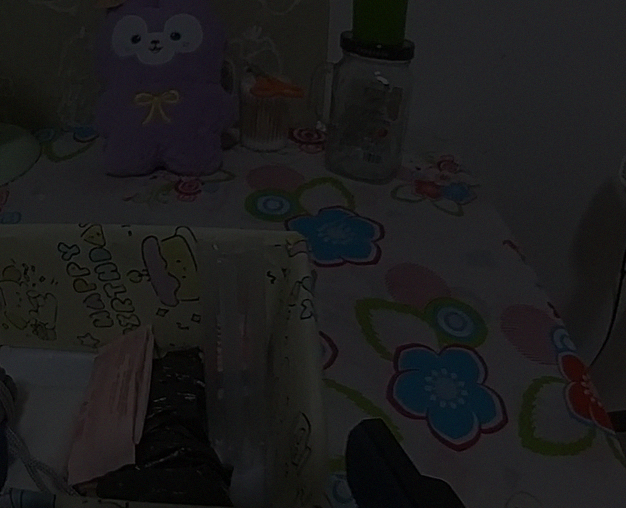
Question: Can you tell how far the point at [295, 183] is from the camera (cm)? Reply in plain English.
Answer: The z-distance from the camera to the point at [295, 183] is 50.6 cm.

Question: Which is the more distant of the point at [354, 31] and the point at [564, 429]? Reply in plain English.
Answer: When the point at [354, 31] and the point at [564, 429] are compared by camera distance, the farther is the point at [354, 31].

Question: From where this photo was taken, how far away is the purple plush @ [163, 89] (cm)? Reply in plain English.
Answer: The depth of the purple plush @ [163, 89] is 46.3 cm.

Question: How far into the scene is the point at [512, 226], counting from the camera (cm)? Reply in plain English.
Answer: Looking through the camera, the point at [512, 226] is about 75.6 cm away.

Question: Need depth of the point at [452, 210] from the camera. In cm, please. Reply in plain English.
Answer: The camera sees the point at [452, 210] at a depth of 50.1 cm.

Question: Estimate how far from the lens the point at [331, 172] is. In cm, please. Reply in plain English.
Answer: From where the picture was taken, the point at [331, 172] is about 53.3 cm away.

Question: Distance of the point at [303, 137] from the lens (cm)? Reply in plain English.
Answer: The distance between the lens and the point at [303, 137] is 59.9 cm.

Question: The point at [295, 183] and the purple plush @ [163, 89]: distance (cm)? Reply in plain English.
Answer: The direct distance between the point at [295, 183] and the purple plush @ [163, 89] works out to 15.4 cm.

